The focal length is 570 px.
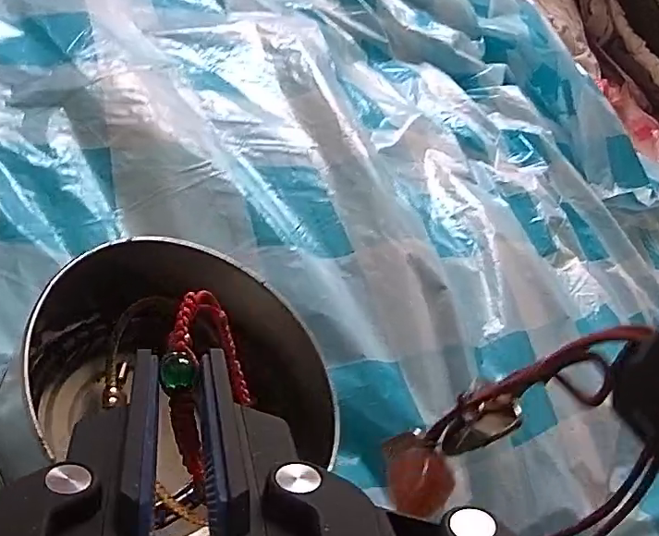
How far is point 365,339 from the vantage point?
23.9cm

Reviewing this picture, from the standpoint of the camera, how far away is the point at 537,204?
0.422m

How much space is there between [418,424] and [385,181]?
13.2cm

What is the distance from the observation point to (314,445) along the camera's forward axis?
172mm

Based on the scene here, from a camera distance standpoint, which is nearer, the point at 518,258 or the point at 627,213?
the point at 518,258

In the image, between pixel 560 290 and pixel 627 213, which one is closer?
pixel 560 290

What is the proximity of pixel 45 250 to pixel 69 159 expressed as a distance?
0.166ft

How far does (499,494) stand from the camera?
0.240 metres

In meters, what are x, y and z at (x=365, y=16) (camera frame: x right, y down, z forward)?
(0.046, -0.247, 0.533)

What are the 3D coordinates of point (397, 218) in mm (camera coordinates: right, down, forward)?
(35, -24, 284)

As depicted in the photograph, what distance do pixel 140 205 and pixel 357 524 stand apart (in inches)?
7.26

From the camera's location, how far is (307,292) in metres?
0.237

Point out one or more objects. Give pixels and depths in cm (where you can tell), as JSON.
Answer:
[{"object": "red cord bracelet", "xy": [194, 335]}, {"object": "metal tin", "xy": [304, 362], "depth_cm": 18.6}]

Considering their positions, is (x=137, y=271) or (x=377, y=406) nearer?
(x=137, y=271)

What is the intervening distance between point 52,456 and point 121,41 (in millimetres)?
245

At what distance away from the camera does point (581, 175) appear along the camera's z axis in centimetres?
55.5

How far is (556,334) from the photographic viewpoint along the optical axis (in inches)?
12.72

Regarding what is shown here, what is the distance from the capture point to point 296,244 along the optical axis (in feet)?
0.822
